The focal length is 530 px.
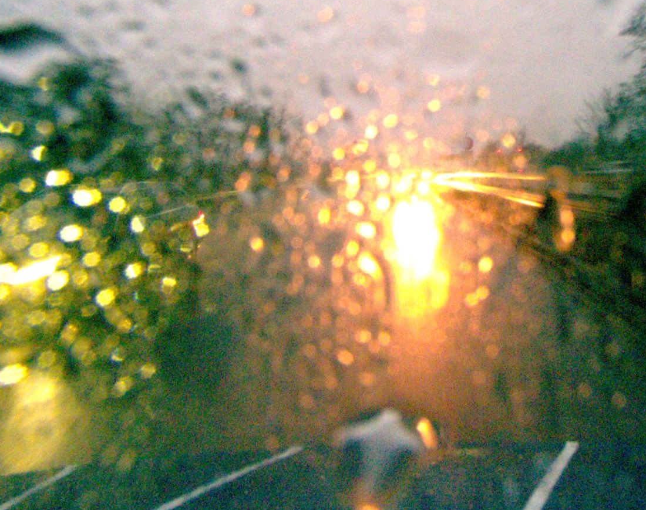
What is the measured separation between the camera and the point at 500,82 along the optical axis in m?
27.1

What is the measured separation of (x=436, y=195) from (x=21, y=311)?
1013 inches

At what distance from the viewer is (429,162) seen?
29.2m

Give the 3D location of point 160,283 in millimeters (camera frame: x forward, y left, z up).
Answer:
(8545, 2379, -378)

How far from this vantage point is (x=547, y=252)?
9.49m

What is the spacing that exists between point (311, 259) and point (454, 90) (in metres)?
20.5

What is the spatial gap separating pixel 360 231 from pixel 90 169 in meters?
15.6

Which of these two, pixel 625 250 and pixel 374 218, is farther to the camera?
pixel 374 218

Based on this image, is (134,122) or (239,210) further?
(134,122)

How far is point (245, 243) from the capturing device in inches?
529

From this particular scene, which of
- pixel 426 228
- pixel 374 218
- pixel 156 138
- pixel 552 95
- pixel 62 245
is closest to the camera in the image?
pixel 552 95

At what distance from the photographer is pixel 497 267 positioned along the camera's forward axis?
889 cm

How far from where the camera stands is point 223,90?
1662 inches

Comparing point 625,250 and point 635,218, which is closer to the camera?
point 635,218

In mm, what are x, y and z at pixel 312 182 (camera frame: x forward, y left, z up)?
(60729, 1083, 8325)

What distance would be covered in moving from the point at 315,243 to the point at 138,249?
212 inches

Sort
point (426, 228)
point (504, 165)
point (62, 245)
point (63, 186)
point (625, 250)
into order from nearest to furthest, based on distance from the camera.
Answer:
point (62, 245) < point (625, 250) < point (426, 228) < point (63, 186) < point (504, 165)

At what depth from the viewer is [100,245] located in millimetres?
6786

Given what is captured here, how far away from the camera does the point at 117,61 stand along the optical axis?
24119 millimetres

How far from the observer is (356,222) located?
17.4 meters

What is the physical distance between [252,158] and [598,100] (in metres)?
37.6

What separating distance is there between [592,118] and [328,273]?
56.9 meters

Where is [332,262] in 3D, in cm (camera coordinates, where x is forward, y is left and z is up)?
(1022, -21, -11)
